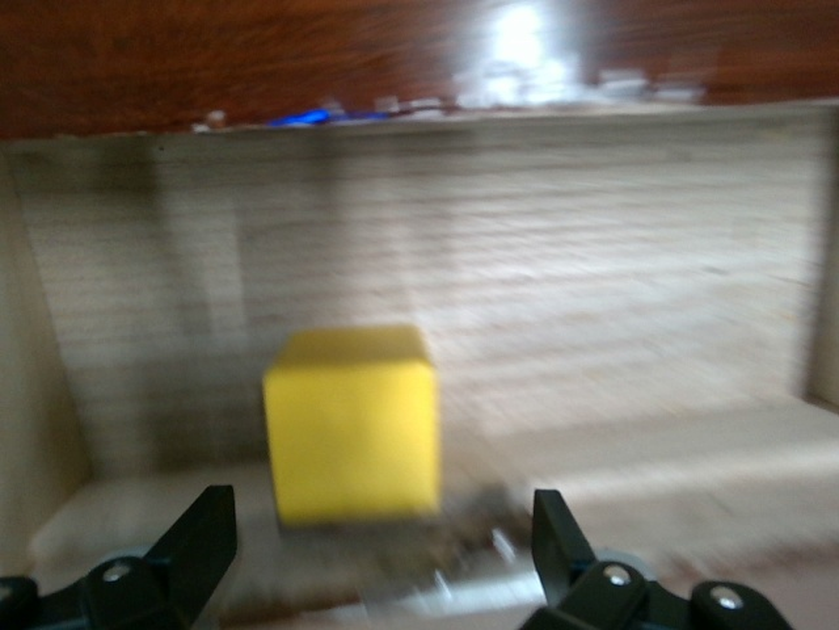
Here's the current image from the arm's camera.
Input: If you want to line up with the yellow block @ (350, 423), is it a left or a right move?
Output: left
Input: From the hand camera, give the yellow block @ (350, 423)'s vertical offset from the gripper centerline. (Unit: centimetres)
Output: up 3.1 cm
